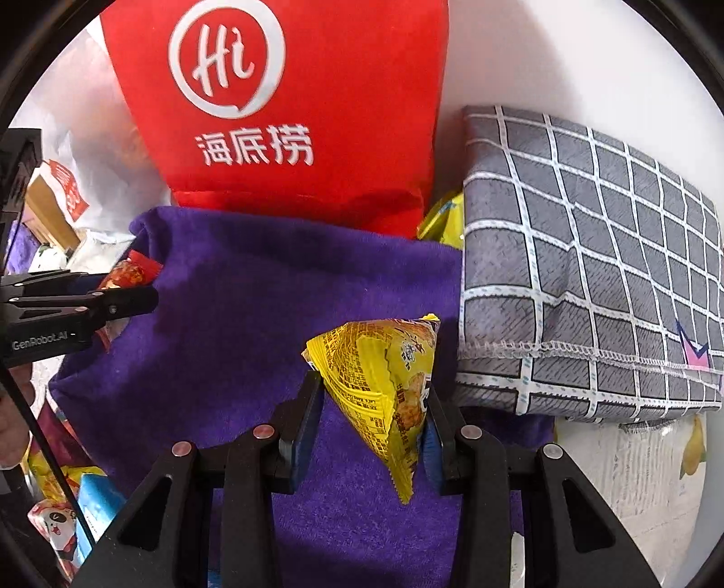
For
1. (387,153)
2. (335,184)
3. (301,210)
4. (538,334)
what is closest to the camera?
(538,334)

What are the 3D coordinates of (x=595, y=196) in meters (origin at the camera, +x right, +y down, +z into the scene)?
(0.171, -0.084, 0.145)

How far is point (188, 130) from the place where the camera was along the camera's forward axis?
133 millimetres

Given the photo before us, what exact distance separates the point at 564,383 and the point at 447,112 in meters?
0.223

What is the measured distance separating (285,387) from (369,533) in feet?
0.311

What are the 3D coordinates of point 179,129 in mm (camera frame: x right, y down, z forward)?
(-132, -126, 132)

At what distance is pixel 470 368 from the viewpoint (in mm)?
117

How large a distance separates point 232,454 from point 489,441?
0.073 metres

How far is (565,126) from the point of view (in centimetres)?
14.9

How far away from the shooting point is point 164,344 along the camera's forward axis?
0.542 feet

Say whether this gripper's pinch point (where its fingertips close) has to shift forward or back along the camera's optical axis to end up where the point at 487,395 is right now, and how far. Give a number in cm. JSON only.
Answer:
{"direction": "back", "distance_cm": 2.1}

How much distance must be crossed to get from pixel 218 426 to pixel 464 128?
0.271 metres

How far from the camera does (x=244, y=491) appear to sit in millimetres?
51

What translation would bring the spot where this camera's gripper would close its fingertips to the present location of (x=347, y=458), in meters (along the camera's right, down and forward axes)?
(-0.012, 0.042, 0.001)

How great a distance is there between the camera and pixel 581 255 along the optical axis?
0.127 metres

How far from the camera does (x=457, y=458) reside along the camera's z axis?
2.68 inches

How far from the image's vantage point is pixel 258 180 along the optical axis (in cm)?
16.5

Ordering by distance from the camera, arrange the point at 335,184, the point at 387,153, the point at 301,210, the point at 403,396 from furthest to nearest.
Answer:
1. the point at 301,210
2. the point at 335,184
3. the point at 387,153
4. the point at 403,396

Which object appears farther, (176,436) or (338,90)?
(176,436)

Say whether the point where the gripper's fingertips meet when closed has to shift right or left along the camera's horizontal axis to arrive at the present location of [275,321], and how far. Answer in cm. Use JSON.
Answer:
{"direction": "left", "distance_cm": 6.0}

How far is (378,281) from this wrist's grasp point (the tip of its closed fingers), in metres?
0.071

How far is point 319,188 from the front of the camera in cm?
16.1

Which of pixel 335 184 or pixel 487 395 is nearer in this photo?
pixel 487 395

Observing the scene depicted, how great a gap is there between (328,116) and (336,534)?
0.214 metres

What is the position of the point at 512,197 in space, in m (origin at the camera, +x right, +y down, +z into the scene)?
(0.085, -0.065, 0.139)

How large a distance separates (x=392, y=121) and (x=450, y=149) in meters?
0.113

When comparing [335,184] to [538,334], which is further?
[335,184]
